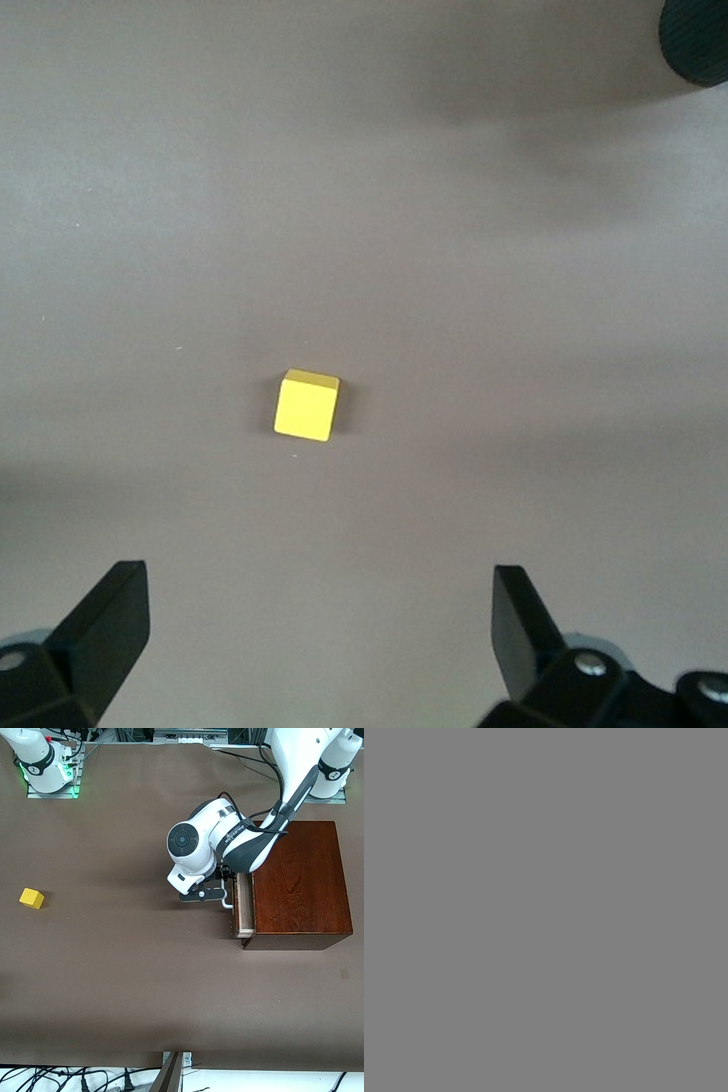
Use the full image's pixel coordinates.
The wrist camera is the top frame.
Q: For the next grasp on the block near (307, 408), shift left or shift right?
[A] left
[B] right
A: A
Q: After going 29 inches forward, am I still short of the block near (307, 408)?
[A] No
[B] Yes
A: A
